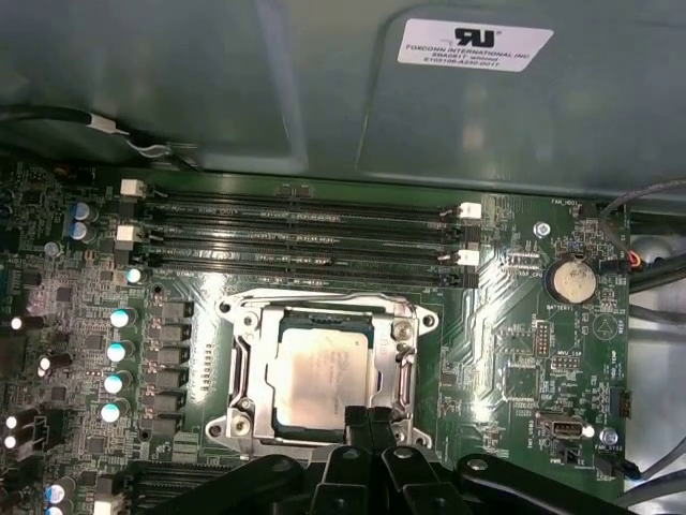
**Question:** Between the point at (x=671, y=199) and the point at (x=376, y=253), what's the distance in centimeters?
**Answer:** 14.1 cm

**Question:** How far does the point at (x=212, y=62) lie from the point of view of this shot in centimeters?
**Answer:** 11.0 cm

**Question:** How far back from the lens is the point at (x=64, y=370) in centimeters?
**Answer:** 19.1 cm

